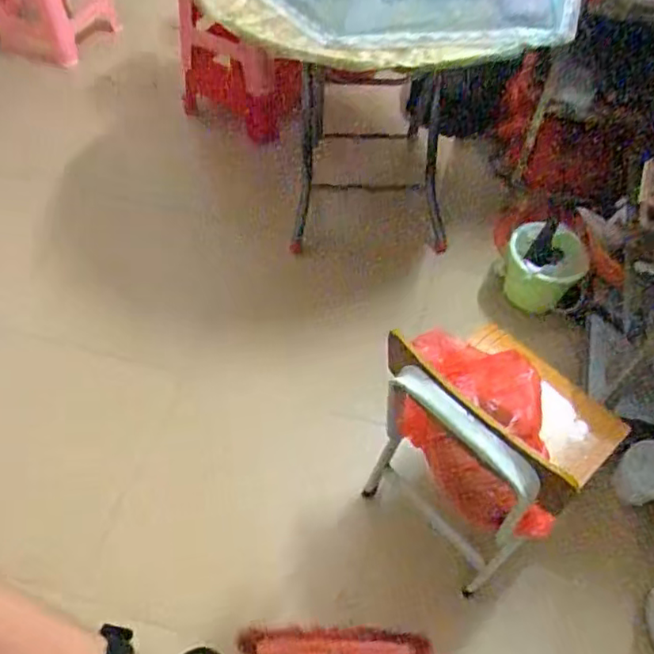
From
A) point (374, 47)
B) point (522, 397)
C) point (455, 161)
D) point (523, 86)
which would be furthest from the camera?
point (455, 161)

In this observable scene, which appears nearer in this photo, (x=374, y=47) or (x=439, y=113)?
(x=374, y=47)

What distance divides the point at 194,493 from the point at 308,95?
1.217 metres

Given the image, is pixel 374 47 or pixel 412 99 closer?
pixel 374 47

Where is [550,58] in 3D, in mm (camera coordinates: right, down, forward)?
(629, -753, 1707)

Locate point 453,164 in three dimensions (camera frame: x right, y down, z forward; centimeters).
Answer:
(42.6, -54.9, 204.9)

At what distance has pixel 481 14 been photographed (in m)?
1.622

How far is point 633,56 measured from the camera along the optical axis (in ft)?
5.012

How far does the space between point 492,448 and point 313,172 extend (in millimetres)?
1435

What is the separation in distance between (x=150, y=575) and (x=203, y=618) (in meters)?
0.173

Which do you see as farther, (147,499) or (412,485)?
(147,499)

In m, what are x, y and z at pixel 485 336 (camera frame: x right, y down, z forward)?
(0.351, 0.022, 1.344)

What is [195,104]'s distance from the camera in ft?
7.029

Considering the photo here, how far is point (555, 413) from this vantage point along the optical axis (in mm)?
1232

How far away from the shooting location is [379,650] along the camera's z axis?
3.714 ft

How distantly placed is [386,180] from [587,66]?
738 mm

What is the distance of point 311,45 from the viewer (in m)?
1.281

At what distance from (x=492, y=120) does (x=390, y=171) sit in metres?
0.372

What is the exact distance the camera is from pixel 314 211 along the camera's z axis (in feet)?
7.032

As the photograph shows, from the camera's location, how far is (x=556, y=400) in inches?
48.56

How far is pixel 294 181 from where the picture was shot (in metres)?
2.187

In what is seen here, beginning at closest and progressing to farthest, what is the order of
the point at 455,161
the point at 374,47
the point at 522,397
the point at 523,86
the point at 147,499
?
the point at 522,397
the point at 374,47
the point at 147,499
the point at 523,86
the point at 455,161

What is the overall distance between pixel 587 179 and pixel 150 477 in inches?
56.66
